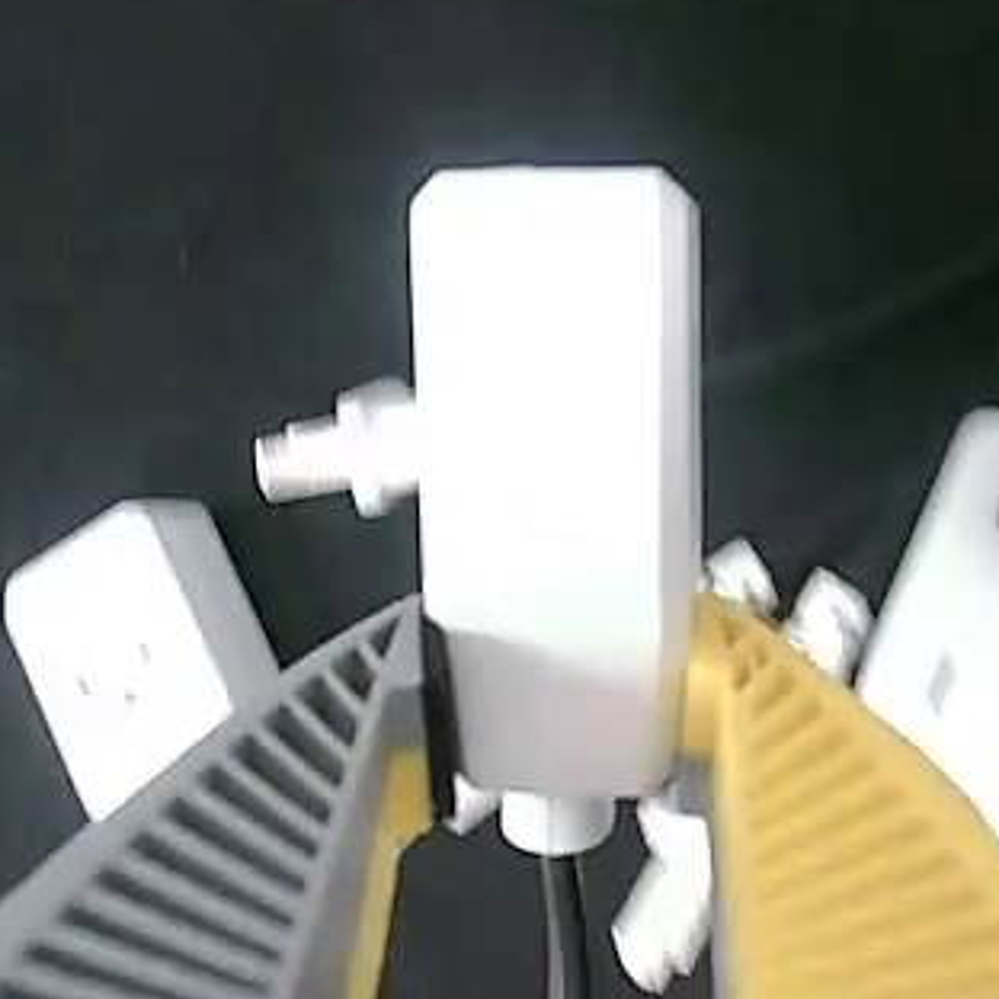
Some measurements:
| the mid socket seen at (555, 456) tip-to-tip length | 0.053 m |
| width of the mid socket seen at (555, 456) | 0.024 m |
| estimated depth of the mid socket seen at (555, 456) | 0.122 m |
